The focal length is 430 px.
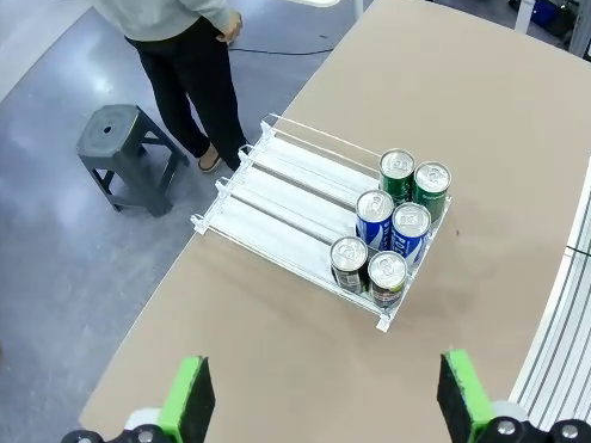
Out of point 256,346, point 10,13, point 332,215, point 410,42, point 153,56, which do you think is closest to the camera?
point 256,346

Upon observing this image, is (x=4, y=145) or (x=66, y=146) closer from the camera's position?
(x=66, y=146)

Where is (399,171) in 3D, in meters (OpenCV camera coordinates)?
(0.145, -0.071, 0.588)

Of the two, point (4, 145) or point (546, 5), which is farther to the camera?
point (4, 145)

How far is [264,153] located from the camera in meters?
0.807

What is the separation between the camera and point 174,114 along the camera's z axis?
1557mm

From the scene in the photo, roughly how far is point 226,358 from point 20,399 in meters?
1.596

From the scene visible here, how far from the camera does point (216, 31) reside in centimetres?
117.5

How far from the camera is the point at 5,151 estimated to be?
7.640 feet

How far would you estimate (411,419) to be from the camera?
0.570 metres

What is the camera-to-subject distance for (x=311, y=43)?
219.9cm

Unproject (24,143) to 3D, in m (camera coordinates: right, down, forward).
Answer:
(-1.711, -0.487, 2.305)

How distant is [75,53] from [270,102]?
1645 mm

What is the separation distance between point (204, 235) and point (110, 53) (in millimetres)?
2341

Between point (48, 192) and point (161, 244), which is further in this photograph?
point (48, 192)

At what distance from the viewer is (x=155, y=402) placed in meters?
0.642

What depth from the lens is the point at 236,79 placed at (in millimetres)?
2178

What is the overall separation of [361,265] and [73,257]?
1.738 meters

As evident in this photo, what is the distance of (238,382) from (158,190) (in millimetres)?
1324

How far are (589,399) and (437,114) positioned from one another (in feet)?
2.079

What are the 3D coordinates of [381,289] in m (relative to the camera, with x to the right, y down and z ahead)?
(0.113, 0.090, 0.557)

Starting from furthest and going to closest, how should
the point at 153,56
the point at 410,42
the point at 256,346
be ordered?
the point at 153,56, the point at 410,42, the point at 256,346

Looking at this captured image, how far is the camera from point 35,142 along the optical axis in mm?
2283
